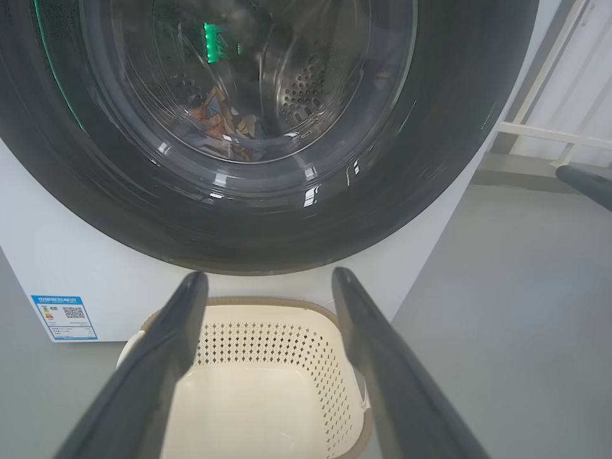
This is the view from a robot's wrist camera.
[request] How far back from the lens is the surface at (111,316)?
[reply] 436 mm.
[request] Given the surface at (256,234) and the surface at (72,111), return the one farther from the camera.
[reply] The surface at (256,234).
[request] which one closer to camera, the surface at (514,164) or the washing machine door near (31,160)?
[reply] The washing machine door near (31,160).
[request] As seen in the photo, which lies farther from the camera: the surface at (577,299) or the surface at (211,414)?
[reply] The surface at (577,299).
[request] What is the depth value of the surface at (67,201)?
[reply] 286 mm.
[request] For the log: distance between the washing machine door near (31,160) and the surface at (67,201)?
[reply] 49 mm.
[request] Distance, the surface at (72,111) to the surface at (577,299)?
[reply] 1123 mm.
